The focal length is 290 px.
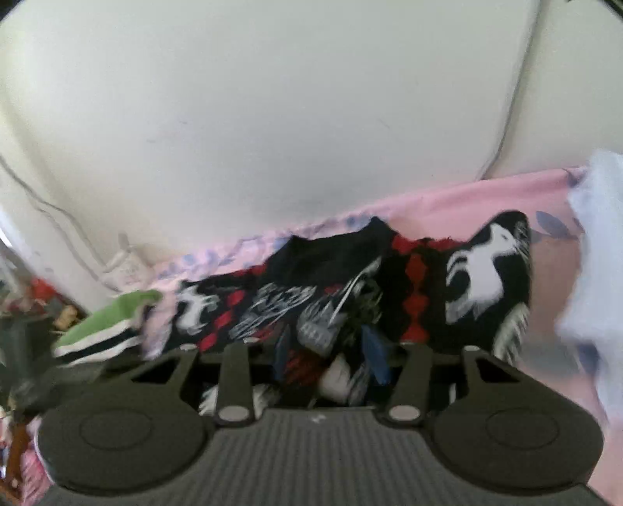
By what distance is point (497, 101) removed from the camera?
209mm

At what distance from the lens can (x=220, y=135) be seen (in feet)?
1.03

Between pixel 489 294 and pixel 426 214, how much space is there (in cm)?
15.6

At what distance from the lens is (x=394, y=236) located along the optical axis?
268 mm

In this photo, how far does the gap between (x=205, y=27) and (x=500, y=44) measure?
294mm

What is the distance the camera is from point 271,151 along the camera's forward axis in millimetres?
319

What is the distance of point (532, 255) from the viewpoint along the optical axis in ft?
0.61

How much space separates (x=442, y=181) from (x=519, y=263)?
0.17 meters

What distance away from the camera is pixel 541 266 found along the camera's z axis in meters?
0.17

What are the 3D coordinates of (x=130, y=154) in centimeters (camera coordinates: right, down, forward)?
(-29.9, -17.3, 36.4)

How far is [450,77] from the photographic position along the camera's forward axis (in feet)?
0.69

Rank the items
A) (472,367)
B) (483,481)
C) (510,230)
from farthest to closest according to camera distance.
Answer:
(510,230), (472,367), (483,481)

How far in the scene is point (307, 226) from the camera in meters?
0.37

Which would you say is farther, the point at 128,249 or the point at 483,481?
the point at 128,249

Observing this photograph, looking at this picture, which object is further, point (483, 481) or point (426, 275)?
point (426, 275)

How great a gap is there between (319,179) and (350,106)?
0.10 m

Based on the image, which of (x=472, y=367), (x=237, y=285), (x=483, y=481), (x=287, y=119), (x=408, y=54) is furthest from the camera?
(x=237, y=285)

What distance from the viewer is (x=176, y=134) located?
1.064 ft

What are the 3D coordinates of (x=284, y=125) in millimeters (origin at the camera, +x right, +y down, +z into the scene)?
(-40, -151, 292)

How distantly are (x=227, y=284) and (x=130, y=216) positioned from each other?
0.31 m

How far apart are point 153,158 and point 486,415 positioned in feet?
1.51

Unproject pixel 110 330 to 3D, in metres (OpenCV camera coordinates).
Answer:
(-0.324, 0.102, 0.356)
